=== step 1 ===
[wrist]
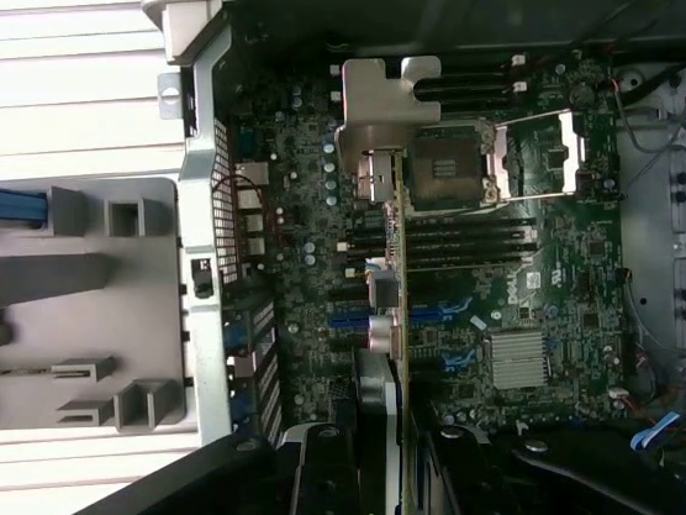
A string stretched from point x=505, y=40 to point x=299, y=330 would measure 279 millimetres.
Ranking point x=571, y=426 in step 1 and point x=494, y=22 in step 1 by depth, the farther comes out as point x=571, y=426 in step 1.
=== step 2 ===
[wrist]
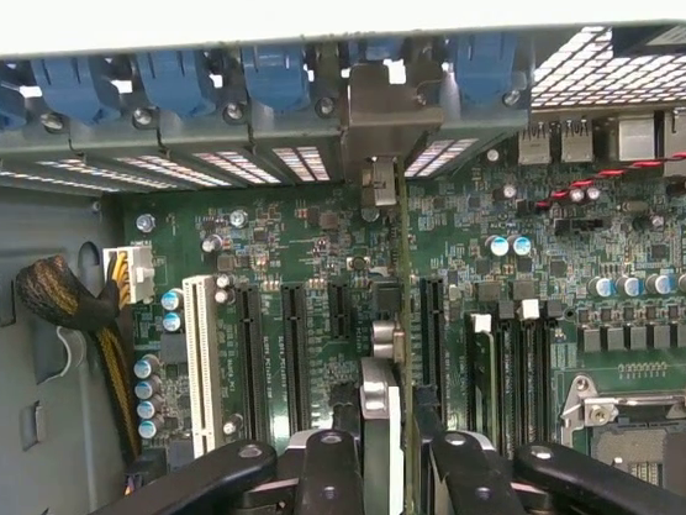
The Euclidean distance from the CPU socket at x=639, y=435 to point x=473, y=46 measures 205 millimetres.
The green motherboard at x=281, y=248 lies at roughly 217 millimetres from the camera.
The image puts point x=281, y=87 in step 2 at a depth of 96 millimetres.
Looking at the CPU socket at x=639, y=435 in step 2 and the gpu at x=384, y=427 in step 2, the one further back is the CPU socket.
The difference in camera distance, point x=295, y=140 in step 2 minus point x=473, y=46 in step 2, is 22 millimetres.
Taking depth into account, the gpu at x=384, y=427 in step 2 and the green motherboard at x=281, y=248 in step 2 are 104 millimetres apart.
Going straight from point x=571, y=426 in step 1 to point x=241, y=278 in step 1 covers 293 millimetres.
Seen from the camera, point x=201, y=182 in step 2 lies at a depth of 188 millimetres.
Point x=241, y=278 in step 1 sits 361 millimetres from the camera.
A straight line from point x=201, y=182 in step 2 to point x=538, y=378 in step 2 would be 167 millimetres long.
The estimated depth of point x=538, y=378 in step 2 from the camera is 216 millimetres.
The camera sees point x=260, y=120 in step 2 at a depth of 107 millimetres.
